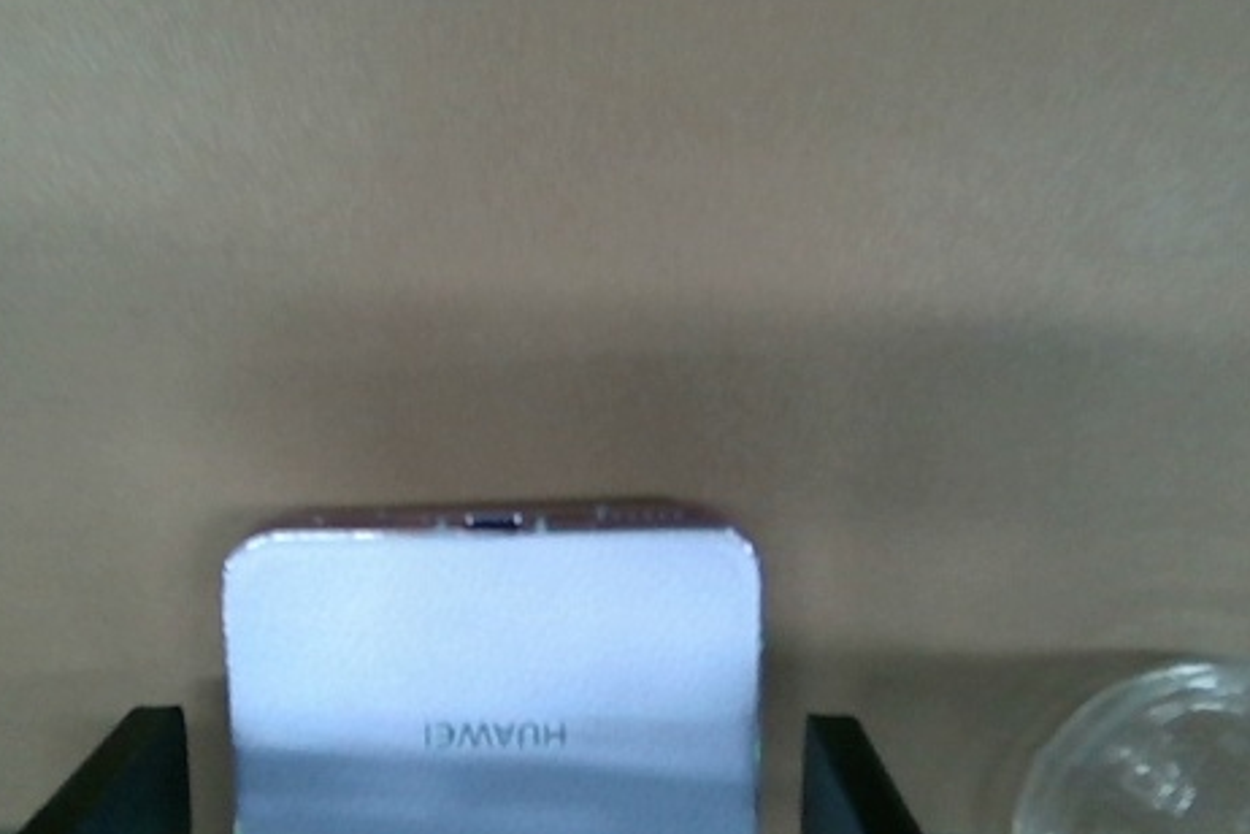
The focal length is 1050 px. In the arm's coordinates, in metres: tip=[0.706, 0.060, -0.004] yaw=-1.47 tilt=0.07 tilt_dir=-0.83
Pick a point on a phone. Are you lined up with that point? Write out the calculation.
Phone: at (491, 764)
Going straight down, the gripper lands at: (506, 740)
Gap right in the image ~ -0.001 m
Gap up in the image ~ 0.006 m (measured parallel to the ground, though from here the point appears below the landing spot)
Image right, in the arm's axes = (cos(yaw), sin(yaw)) = (cos(-1.47), sin(-1.47)) = (0.101, -0.995)
Image up, in the arm's axes = (-sin(yaw), cos(yaw)) = (0.995, 0.101)
Move = gap right * image right + gap up * image up = -0.001 * (0.101, -0.995) + 0.006 * (0.995, 0.101) = (0.006, 0.002) m
Goal = tip + move = (0.706, 0.060) + (0.006, 0.002) = (0.712, 0.062) m
Distance to move = sqrt(0.006**2 + 0.002**2) = 0.006 m
Lined up (within 0.02 m)? 0.006 < 0.02, so yes
